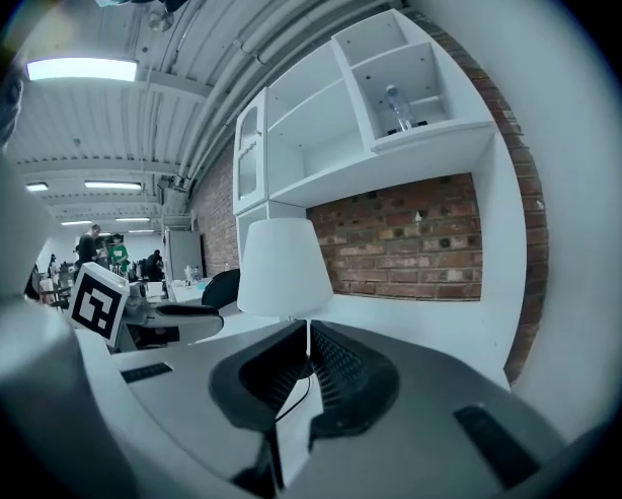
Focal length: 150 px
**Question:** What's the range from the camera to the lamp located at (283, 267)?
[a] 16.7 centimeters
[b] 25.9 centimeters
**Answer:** b

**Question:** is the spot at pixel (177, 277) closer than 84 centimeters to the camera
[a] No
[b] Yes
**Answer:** a

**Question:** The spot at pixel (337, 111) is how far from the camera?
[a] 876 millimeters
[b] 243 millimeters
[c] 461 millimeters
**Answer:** c

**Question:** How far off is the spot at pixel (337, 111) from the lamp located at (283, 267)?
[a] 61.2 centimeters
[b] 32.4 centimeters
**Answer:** a

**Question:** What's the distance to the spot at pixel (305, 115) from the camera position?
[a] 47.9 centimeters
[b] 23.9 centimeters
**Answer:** a

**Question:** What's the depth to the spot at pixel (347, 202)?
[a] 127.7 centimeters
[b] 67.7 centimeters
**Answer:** b

